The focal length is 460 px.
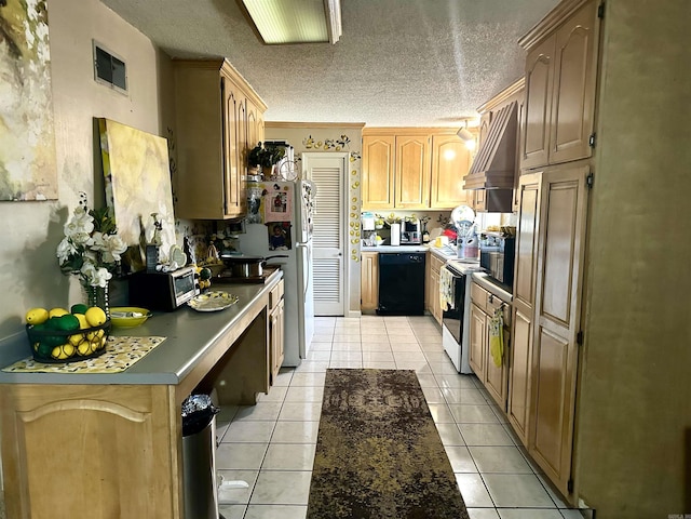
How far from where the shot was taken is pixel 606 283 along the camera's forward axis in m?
1.94

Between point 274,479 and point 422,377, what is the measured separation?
179cm

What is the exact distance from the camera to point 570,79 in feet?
6.89

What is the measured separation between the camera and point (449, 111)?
4.66 m

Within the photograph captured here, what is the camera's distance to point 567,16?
211cm

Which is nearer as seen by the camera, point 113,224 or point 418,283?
point 113,224

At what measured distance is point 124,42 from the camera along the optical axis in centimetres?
238

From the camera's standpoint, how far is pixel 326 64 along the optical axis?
119 inches

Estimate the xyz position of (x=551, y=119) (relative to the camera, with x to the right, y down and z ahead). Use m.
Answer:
(1.04, -0.71, 2.31)

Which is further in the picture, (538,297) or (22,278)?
(538,297)

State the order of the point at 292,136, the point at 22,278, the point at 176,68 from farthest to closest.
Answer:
the point at 292,136 > the point at 176,68 > the point at 22,278

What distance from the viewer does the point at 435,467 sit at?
8.43 feet

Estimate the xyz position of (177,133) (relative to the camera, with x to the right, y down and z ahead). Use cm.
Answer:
(-113, -85, 308)

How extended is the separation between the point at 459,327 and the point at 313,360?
1395mm

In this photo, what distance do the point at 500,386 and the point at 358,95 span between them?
8.52ft

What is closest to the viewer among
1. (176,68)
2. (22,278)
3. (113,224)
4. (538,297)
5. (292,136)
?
(22,278)

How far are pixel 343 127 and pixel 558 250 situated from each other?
3866 millimetres

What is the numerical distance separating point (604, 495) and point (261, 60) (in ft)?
10.0

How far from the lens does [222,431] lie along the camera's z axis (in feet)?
9.77

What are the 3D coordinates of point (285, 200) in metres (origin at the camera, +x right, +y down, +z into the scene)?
(-0.52, -0.51, 3.92)

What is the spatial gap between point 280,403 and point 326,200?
9.60 feet

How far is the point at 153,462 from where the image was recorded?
1.51m
